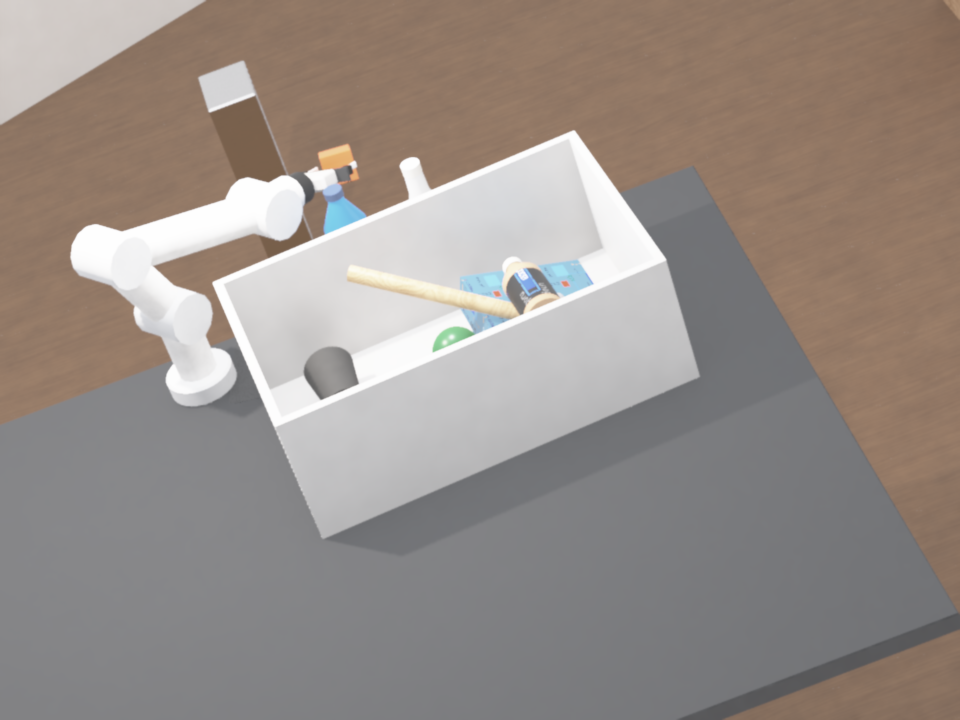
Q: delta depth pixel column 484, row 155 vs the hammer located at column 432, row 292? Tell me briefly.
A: Close to 2.30 m.
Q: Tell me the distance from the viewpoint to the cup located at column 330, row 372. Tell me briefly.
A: Close to 4.02 m.
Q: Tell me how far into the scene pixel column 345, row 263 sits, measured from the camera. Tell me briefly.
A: Depth: 4.07 m.
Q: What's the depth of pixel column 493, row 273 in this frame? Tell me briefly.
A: Maybe 4.06 m.
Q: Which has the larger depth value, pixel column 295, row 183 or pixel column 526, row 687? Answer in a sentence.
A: Pixel column 295, row 183 is the farther one.
